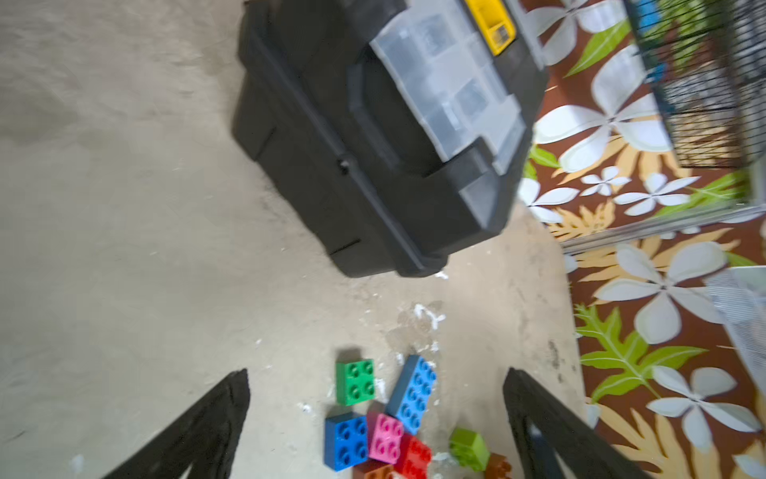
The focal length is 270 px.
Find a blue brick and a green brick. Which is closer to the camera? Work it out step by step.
Blue brick: pixel (408, 403), depth ≈ 27.3 cm
Green brick: pixel (355, 375), depth ≈ 24.4 cm
Depths: 24.4 < 27.3
Closer: green brick
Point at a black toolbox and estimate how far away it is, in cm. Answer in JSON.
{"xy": [392, 205], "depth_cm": 18.5}
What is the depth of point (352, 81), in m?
0.153
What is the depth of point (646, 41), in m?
0.321
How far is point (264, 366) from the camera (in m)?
0.215
